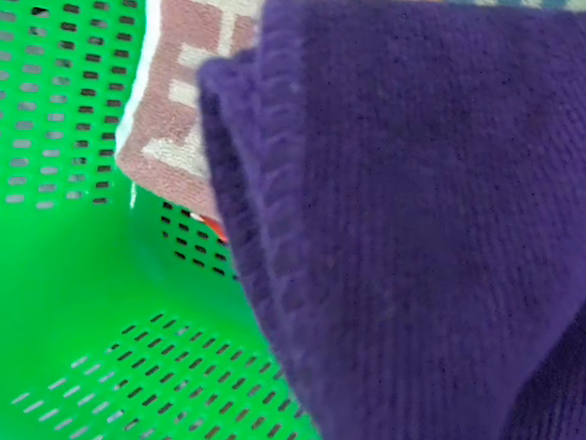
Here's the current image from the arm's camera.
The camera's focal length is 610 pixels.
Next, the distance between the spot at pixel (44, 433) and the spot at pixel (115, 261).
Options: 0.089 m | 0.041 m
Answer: 0.089 m
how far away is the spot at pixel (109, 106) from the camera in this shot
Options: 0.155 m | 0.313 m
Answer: 0.313 m
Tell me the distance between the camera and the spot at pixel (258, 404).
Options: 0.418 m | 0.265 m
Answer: 0.265 m
